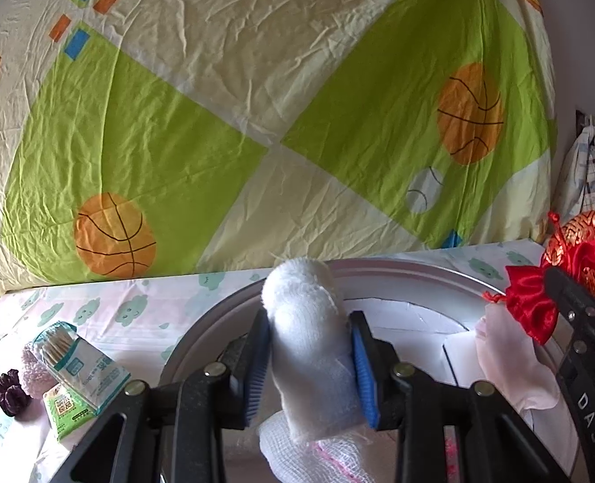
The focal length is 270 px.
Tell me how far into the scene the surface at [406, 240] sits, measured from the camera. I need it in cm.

39.2 centimeters

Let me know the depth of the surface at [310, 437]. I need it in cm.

8.6 centimeters

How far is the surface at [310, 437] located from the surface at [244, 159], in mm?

296 millimeters

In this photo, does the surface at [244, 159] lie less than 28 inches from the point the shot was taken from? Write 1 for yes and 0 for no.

1

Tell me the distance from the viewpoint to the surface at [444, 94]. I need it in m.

0.303 meters

